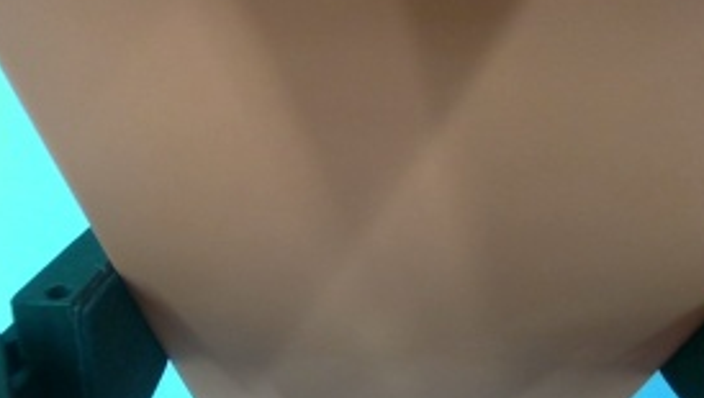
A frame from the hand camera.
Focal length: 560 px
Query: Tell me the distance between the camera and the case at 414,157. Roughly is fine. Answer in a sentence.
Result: The distance from the camera to the case at 414,157 comes out to 5 cm.
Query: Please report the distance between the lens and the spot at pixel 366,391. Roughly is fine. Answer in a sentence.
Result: The depth of the spot at pixel 366,391 is 9 cm.
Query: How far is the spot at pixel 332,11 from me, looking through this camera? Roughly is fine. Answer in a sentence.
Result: The range from the camera to the spot at pixel 332,11 is 4 cm.
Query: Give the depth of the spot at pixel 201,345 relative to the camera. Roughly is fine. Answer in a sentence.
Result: The distance from the camera to the spot at pixel 201,345 comes out to 8 cm.
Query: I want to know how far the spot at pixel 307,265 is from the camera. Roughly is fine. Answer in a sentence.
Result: The depth of the spot at pixel 307,265 is 6 cm.
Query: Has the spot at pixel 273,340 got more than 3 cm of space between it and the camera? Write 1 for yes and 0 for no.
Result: 1
